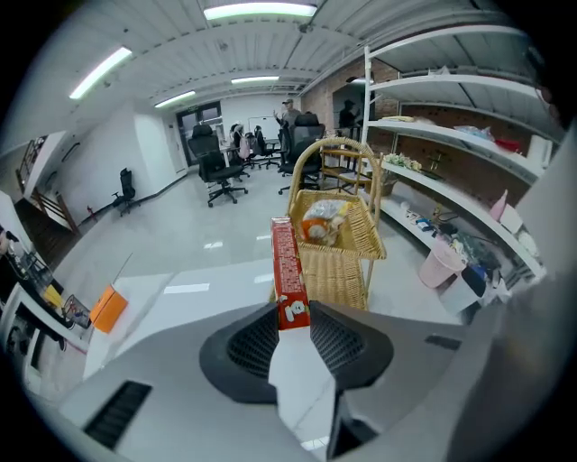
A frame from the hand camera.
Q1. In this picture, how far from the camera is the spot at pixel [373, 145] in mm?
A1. Approx. 1817 mm.

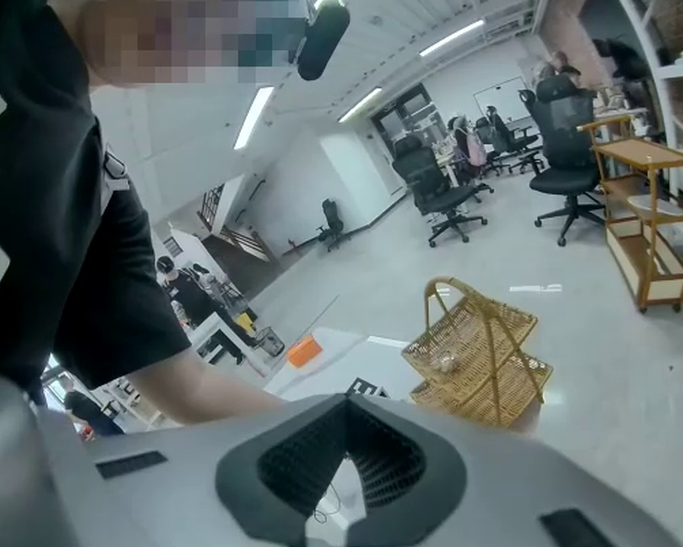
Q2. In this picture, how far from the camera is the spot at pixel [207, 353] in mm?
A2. Approx. 2817 mm.

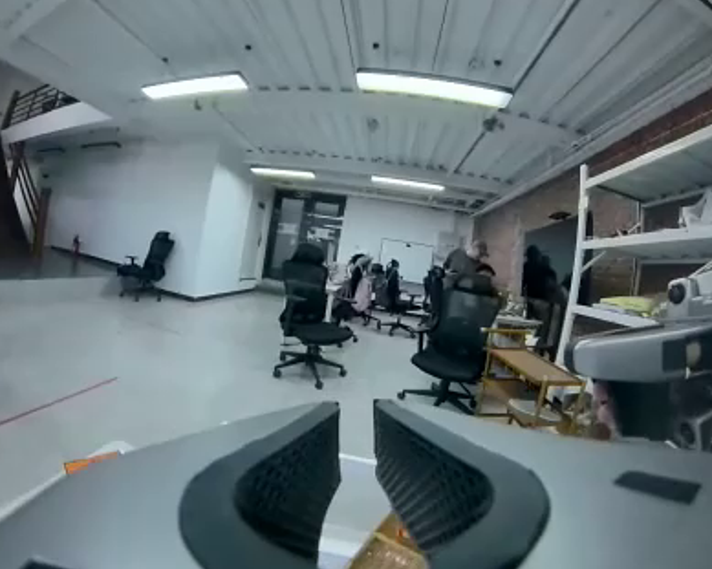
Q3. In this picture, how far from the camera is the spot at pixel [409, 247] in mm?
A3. Approx. 4854 mm.

